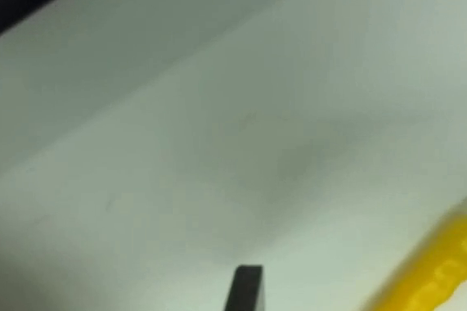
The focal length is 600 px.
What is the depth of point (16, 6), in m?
0.138
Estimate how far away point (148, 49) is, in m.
0.165
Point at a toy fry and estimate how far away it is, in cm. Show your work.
Pixel: (431, 288)
Endpoints: (407, 266), (445, 301)
Apparent size = √((445 − 407)² + (301 − 266)²) = 52 px
Physical size ≈ 1.6 cm
Depth = focal length × physical size ÷ apparent size = 600 × 1.6 ÷ 52 = 18.5 cm
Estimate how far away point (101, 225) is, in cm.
18.0
